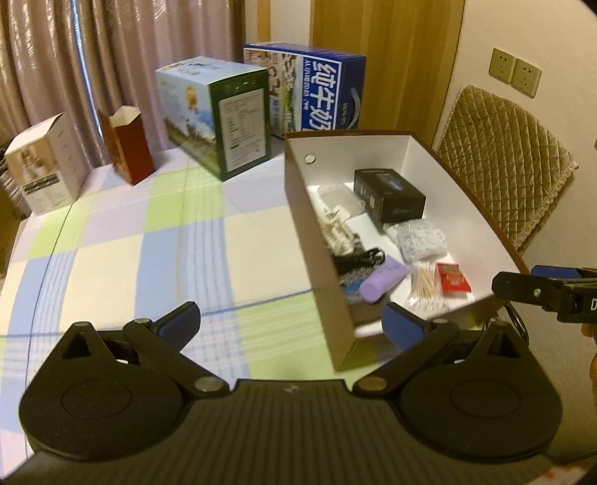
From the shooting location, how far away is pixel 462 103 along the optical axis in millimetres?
630

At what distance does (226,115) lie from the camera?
0.437 m

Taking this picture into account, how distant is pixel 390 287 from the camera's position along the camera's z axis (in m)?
0.337

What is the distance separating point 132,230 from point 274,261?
0.262 m

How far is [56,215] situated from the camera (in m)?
0.454

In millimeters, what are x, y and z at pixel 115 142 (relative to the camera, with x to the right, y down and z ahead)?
(-343, -184, 442)

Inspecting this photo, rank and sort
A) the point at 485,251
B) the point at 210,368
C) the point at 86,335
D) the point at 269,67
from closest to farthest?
the point at 86,335 → the point at 210,368 → the point at 485,251 → the point at 269,67

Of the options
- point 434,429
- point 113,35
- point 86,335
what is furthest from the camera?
point 113,35

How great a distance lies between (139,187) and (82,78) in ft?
3.347

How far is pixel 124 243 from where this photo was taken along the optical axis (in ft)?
1.358

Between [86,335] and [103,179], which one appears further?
[103,179]

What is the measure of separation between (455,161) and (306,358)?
0.737m

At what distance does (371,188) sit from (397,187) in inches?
1.68

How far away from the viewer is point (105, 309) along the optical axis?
1.083 ft

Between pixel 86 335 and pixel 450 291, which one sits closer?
pixel 86 335

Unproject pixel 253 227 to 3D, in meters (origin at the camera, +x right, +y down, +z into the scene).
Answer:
(-0.061, -0.015, 0.445)

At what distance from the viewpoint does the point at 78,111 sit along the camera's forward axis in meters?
0.988

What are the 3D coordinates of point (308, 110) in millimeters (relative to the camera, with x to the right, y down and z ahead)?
(35, -258, 530)

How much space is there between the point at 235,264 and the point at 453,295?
1.055ft

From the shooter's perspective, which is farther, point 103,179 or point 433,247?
point 103,179

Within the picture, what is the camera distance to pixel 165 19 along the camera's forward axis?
86.8 cm

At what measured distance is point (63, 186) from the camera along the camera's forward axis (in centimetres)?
44.4

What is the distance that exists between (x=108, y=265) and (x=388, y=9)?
2.703ft
